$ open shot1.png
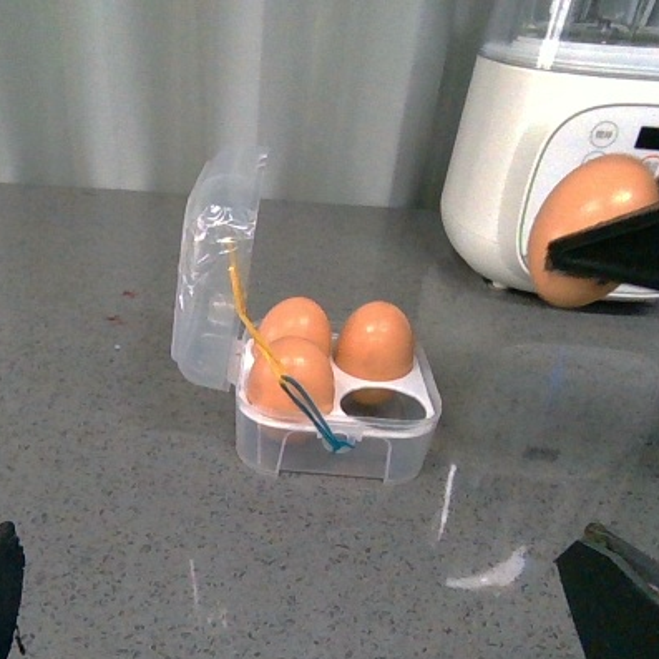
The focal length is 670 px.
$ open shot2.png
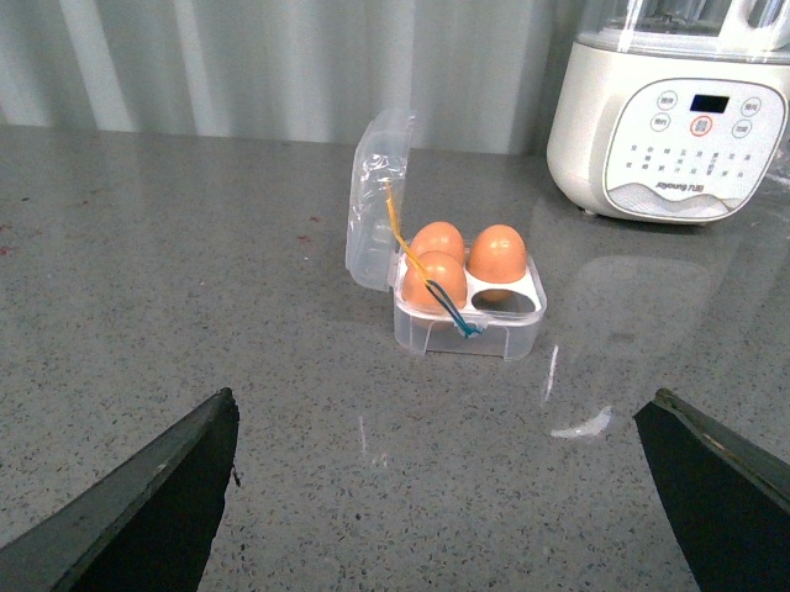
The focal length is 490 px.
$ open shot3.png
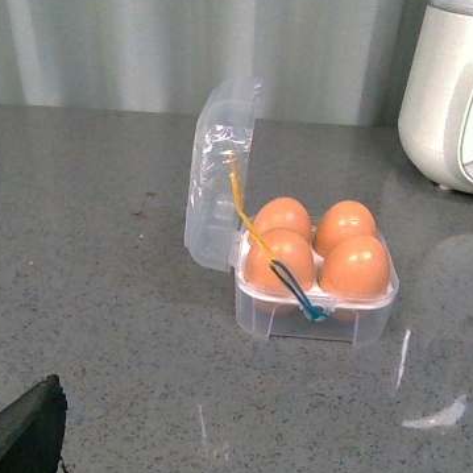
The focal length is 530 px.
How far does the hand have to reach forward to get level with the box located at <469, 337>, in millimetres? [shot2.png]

Roughly 178 millimetres

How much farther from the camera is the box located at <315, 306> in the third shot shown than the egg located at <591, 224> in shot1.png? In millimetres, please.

87 millimetres

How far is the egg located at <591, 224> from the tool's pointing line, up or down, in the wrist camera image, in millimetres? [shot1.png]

13 millimetres up

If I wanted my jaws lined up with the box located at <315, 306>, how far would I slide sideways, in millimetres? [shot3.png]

39 millimetres right

